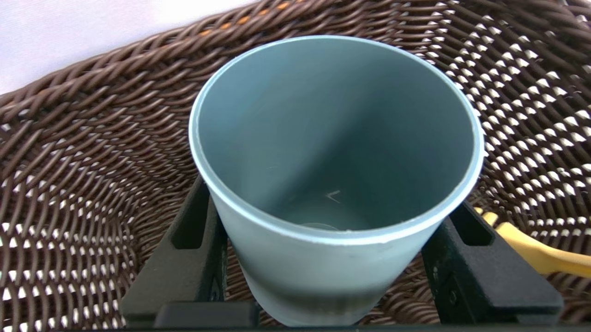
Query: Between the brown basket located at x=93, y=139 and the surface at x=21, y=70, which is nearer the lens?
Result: the surface at x=21, y=70
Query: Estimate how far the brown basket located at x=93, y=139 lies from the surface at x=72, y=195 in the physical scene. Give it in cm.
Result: 3.7 centimeters
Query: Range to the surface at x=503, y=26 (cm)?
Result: 15.6 centimeters
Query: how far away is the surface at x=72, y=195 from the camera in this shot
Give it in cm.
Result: 16.9 centimeters
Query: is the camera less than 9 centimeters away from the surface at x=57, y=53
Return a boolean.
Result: false
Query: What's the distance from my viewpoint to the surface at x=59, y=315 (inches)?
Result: 5.4 inches
